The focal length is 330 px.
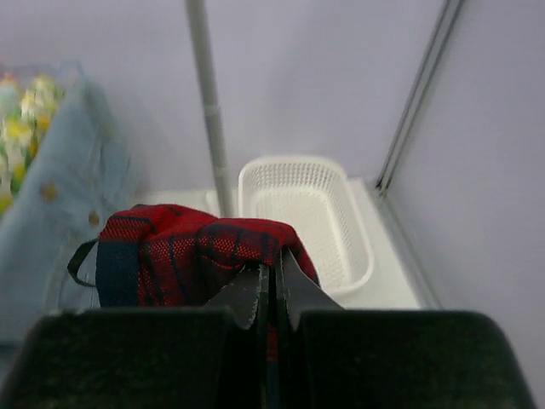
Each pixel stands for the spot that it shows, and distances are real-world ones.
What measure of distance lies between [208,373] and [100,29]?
2.141 feet

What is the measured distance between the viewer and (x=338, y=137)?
0.78 meters

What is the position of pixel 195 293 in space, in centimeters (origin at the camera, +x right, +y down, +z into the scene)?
(-2.9, 3.1, 11.9)

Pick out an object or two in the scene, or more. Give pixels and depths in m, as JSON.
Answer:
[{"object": "white basket", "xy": [348, 230], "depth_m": 0.708}]

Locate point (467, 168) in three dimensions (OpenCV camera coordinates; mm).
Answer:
(347, -72, 598)

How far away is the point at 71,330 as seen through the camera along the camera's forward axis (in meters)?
0.03

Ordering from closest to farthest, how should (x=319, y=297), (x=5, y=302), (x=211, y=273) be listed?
(x=319, y=297)
(x=211, y=273)
(x=5, y=302)

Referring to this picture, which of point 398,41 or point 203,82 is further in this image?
point 398,41

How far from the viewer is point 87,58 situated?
565mm

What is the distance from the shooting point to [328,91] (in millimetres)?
684

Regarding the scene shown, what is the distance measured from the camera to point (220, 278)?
115 mm

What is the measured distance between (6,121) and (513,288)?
2.510 feet

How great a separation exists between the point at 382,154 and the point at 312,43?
1.151 feet

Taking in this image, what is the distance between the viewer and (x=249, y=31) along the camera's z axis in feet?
1.89

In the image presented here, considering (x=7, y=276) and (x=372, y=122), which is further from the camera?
(x=372, y=122)

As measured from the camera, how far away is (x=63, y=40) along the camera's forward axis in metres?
0.54

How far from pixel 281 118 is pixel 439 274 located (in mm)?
473

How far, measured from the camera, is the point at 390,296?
25.59 inches
